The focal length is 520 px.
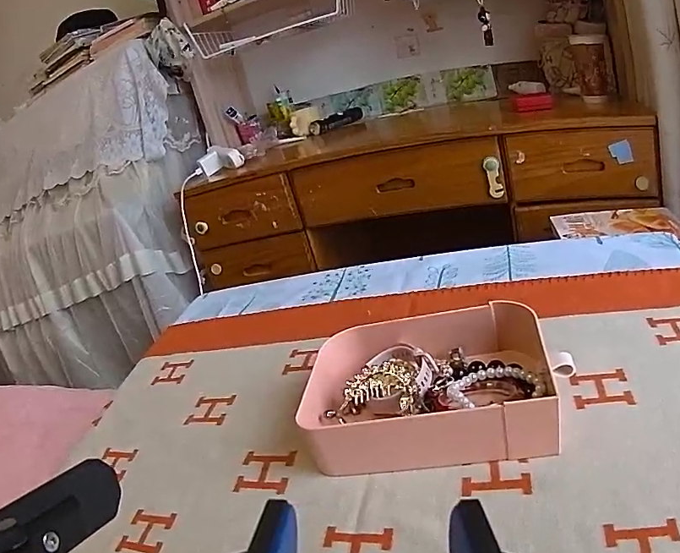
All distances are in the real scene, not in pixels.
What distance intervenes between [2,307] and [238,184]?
3.585ft

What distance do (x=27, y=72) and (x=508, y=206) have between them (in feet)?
5.891

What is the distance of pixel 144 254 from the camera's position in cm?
138.4

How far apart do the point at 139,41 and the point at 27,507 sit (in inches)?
62.43

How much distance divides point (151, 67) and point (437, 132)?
0.876 m

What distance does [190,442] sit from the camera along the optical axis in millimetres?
435

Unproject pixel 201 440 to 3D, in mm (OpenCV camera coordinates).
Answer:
(-126, 143, 434)

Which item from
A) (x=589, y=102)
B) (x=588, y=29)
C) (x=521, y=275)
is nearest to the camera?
(x=521, y=275)

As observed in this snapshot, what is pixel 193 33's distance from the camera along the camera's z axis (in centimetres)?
137.8

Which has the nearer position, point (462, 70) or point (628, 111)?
point (628, 111)

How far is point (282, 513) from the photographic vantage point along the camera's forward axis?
0.352 feet

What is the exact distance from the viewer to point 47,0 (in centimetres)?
152.5

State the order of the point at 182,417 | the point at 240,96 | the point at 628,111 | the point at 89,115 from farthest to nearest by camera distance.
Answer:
1. the point at 240,96
2. the point at 89,115
3. the point at 628,111
4. the point at 182,417

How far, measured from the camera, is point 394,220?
1338 millimetres

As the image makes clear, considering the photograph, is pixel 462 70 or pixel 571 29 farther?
pixel 462 70

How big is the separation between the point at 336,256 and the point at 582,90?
30.29 inches

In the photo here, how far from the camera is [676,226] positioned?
784mm

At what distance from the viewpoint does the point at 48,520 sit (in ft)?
0.329

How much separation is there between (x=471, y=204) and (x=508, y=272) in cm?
59.3

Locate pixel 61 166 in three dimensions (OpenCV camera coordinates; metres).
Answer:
(-0.892, -0.393, 1.476)

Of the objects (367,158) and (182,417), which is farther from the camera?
(367,158)

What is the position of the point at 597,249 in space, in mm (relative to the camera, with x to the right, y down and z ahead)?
(301, -43, 558)

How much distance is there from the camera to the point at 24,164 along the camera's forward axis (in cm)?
157.3
